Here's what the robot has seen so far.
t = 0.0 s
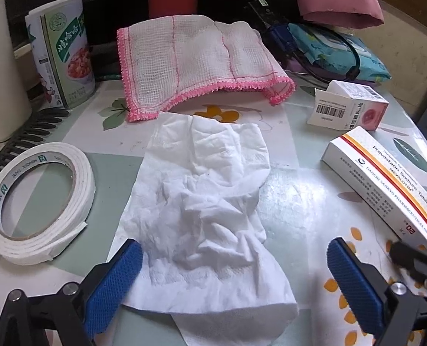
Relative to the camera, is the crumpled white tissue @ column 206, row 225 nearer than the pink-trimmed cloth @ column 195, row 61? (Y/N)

Y

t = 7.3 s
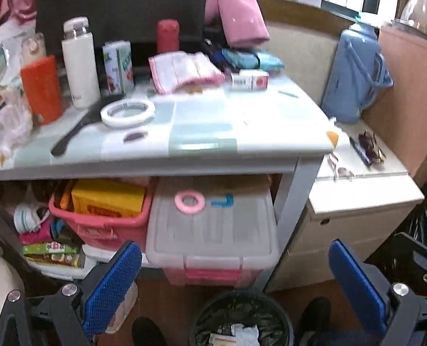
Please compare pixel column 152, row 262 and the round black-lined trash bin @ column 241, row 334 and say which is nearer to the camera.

pixel column 152, row 262

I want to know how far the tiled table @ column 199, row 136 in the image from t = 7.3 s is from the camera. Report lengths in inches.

13.3 inches

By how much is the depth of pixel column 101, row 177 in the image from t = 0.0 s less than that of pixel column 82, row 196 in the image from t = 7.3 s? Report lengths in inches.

11.2 inches

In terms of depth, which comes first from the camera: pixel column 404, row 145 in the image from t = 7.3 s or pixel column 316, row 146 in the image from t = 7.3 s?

pixel column 316, row 146 in the image from t = 7.3 s

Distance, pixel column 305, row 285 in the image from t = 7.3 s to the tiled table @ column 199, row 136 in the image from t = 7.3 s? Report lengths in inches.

31.6 inches

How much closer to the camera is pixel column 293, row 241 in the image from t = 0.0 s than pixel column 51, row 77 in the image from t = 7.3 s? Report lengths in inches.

9.1 inches

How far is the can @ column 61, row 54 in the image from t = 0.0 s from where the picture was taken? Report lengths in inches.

6.6 inches

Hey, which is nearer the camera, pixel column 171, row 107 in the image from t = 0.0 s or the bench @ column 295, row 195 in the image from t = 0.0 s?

the bench @ column 295, row 195 in the image from t = 0.0 s

